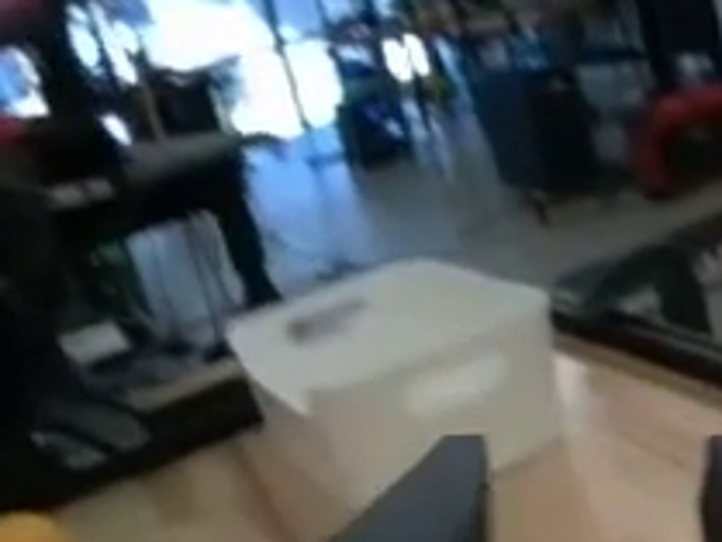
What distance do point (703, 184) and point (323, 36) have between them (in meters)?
1.991

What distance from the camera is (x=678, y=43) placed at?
4.652 m

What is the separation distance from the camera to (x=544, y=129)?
15.397 ft

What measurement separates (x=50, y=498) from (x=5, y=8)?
57.4 cm

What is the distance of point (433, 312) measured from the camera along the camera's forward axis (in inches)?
28.41

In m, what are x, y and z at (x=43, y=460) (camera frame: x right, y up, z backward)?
(-0.195, -0.119, -0.729)

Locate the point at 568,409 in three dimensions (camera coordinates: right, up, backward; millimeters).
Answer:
(121, -80, -638)

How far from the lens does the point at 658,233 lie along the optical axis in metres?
3.841

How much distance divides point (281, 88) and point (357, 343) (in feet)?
15.570

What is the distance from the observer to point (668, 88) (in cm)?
462.8

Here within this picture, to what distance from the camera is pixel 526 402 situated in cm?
57.9

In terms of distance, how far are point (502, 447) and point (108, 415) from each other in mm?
322

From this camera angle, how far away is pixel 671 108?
14.175ft

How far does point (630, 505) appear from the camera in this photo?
0.512 meters

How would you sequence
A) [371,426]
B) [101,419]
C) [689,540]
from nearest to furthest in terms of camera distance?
[689,540]
[371,426]
[101,419]

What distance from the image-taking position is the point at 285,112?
539.3cm

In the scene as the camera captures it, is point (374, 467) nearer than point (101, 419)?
Yes

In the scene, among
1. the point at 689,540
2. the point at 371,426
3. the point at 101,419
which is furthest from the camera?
the point at 101,419

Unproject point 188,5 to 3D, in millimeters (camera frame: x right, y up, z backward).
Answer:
(-762, 1207, -5258)

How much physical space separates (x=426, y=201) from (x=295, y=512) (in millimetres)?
4547

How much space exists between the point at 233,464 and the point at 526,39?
4573mm
